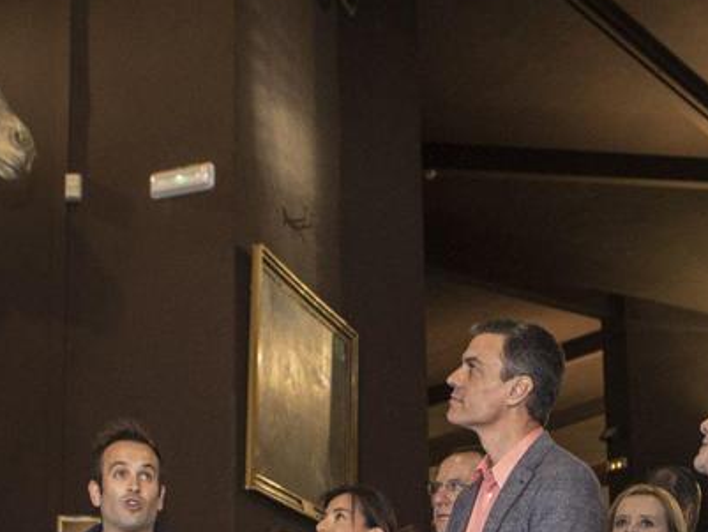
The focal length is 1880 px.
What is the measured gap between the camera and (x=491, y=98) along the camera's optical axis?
14.1m

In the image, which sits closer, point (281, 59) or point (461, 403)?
point (461, 403)

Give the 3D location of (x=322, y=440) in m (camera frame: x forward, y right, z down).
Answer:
(8.37, -0.14, 0.78)

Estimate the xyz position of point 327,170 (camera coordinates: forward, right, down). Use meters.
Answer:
(9.20, -0.13, -0.46)

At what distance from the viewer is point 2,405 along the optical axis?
7.92m

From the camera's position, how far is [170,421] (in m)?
7.61

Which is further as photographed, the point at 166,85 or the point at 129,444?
the point at 166,85

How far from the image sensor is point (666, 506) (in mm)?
4871

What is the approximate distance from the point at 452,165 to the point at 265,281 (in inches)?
286

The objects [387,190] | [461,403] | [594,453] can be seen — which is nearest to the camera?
[461,403]

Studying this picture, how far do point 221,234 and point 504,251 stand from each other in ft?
29.9

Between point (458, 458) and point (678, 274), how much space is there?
38.8ft

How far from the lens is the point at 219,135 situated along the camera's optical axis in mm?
7901

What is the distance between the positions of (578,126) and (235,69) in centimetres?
709

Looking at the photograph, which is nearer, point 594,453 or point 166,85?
point 166,85

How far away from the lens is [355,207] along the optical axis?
9.56 meters

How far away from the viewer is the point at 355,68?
32.2 ft

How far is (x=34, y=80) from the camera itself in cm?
836

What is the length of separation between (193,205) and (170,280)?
327 mm

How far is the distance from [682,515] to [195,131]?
3.58 meters

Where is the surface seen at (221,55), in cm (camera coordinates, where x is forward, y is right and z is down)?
(803, -56, -89)

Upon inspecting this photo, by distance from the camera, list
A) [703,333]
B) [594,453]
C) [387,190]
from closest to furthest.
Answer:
[387,190], [703,333], [594,453]

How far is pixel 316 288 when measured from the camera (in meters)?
8.71
